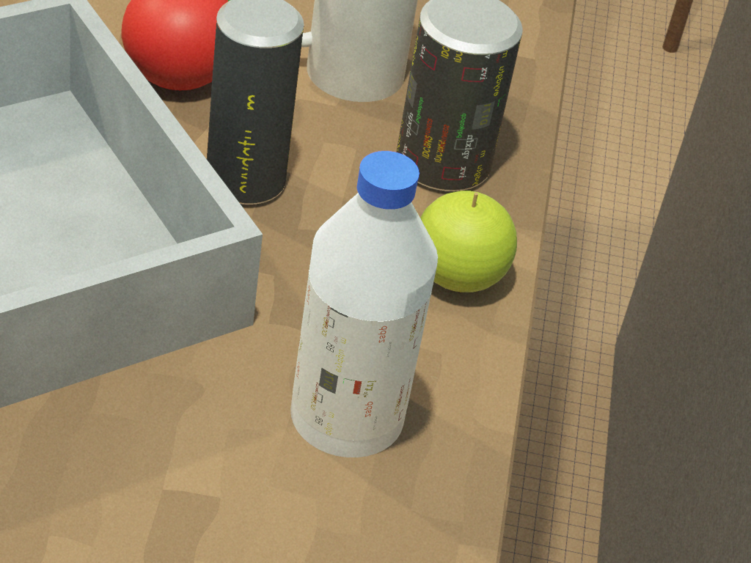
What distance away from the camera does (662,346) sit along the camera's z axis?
1.900m

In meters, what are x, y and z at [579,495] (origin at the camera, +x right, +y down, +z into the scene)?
(0.269, 0.282, 2.148)

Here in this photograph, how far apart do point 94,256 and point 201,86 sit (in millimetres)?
177

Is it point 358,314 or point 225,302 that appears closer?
point 358,314

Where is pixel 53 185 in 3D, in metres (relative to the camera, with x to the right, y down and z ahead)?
(-0.208, -0.062, 1.049)

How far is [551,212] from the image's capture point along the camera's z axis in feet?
8.379

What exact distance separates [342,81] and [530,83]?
0.147 meters

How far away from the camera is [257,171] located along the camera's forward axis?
104.0 centimetres

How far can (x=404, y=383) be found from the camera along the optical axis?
89.6 cm

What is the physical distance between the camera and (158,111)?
1.003 m

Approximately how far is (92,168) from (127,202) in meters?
0.040

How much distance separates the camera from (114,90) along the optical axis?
1.046m

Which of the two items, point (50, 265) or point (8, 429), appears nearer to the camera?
point (8, 429)

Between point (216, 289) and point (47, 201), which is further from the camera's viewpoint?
point (47, 201)

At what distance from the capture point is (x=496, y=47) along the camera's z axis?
1.019m

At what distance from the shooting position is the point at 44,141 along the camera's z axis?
1079 mm

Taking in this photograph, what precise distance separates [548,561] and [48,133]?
45.77 inches
